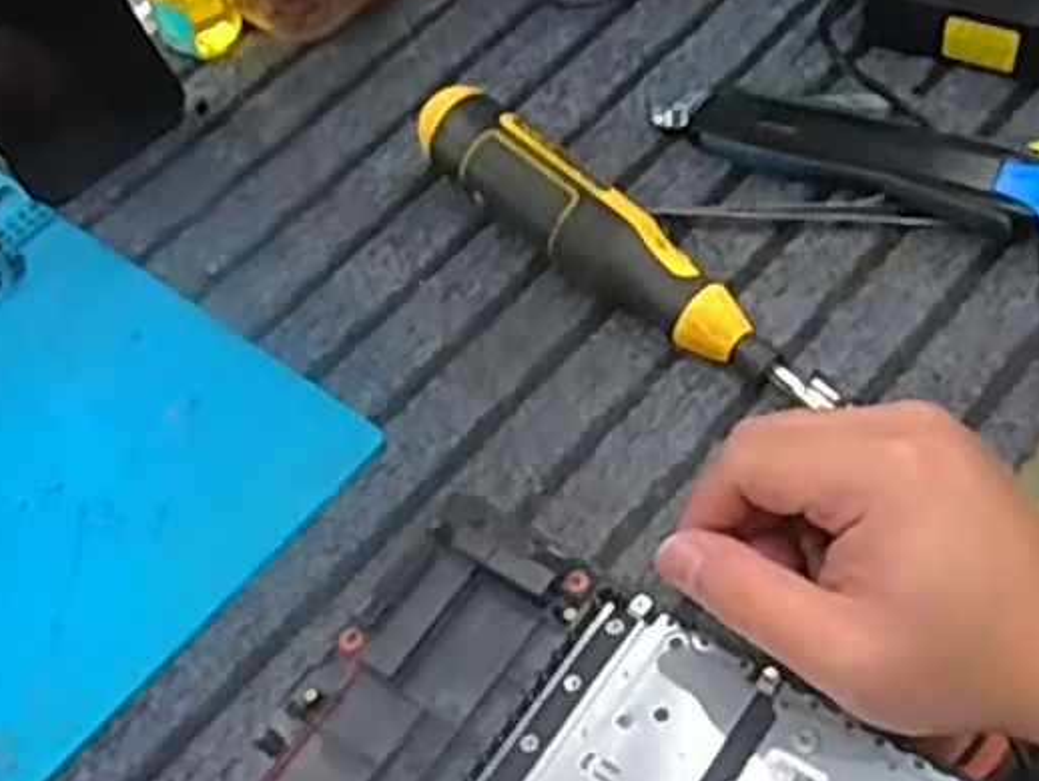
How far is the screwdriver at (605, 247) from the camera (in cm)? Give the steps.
Edge pixels: (422, 103), (836, 408)
Real size across the view ≈ 19.5 cm
Apparent size = √((836 − 422)² + (408 − 103)²) = 514 px
Focal length ≈ 1350 px
Depth = focal length × real size ÷ apparent size = 1350 × 19.5 ÷ 514 = 51.2 cm
